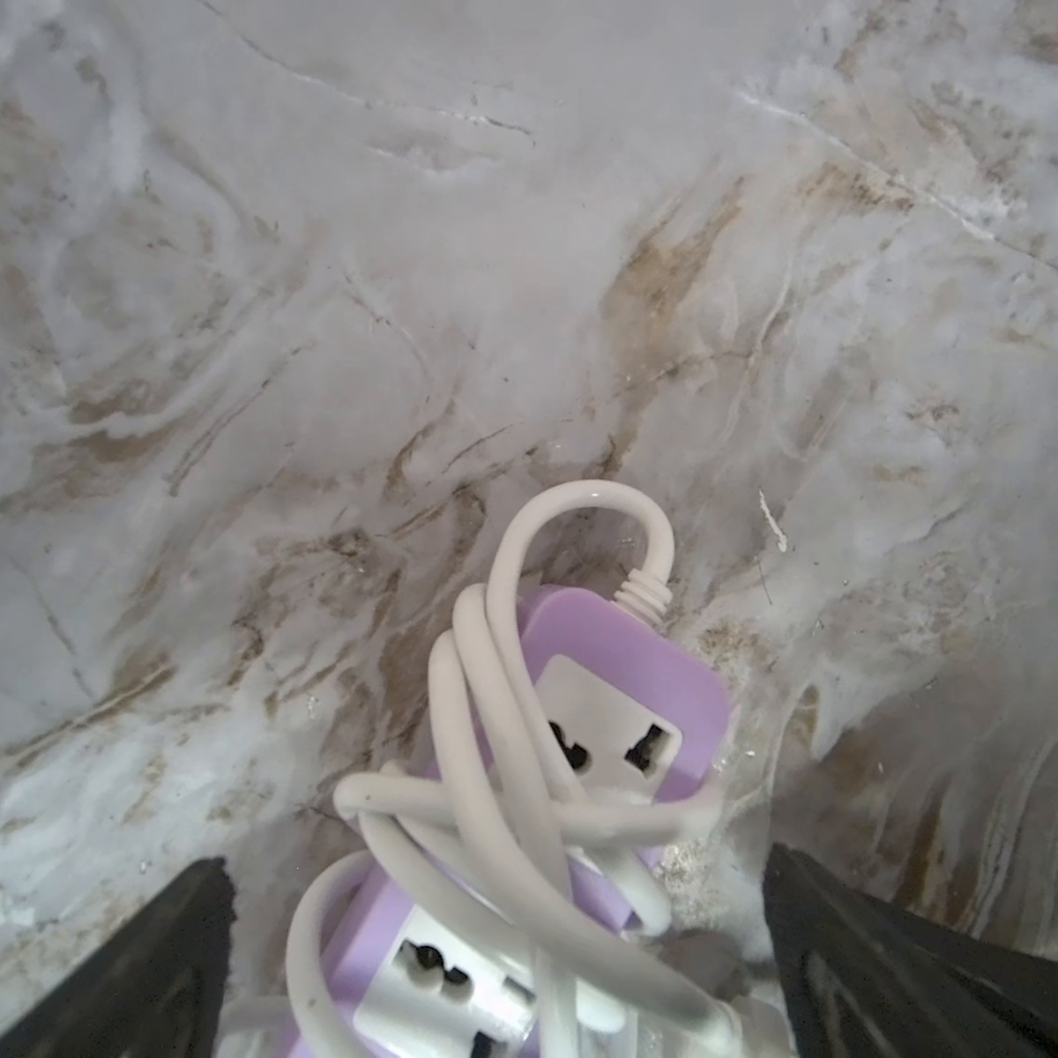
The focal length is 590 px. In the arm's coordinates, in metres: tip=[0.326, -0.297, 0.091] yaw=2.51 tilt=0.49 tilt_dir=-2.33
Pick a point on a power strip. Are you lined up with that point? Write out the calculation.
Power strip: at (426, 997)
Spot straight below the gripper: (497, 847)
Error right in the picture ≈ -0.015 m
Error up in the picture ≈ -0.043 m
Picture right, in the arm's axes = (cos(yaw), sin(yaw)) = (cos(2.51), sin(2.51)) = (-0.807, 0.590)
Picture up, in the arm's axes = (-sin(yaw), cos(yaw)) = (-0.590, -0.807)
Move = error right × picture right + error up × picture up = -0.015 × (-0.807, 0.590) + (-0.043) × (-0.590, -0.807) = (0.037, 0.026) m
New position = tip + move = (0.326, -0.297) + (0.037, 0.026) = (0.363, -0.271) m
Distance to move = √(0.037² + 0.026²) = 0.045 m
Lined up (within 0.02 m)? 0.045 ≥ 0.02, so no
